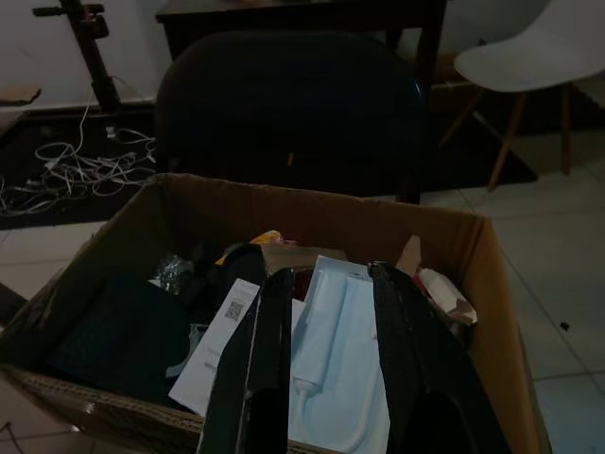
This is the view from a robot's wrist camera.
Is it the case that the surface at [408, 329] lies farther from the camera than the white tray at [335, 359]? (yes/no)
No
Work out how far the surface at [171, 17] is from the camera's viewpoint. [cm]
Close to 86.8 cm.
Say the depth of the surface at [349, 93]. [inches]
Maybe 21.9 in.
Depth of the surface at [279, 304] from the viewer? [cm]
8.6 cm, roughly.
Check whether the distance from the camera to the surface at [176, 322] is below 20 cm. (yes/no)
No
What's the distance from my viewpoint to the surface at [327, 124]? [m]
The surface at [327, 124] sits about 0.578 m away.
